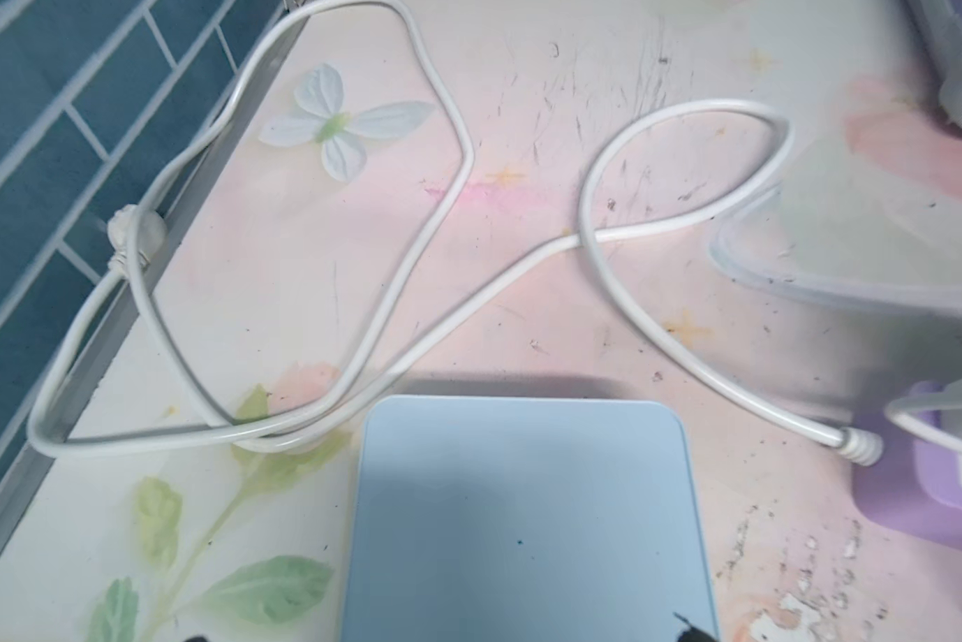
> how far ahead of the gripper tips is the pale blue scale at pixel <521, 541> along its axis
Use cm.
6.1 cm.
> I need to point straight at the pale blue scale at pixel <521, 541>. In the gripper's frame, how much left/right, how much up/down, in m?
Right 0.027 m and down 0.037 m.
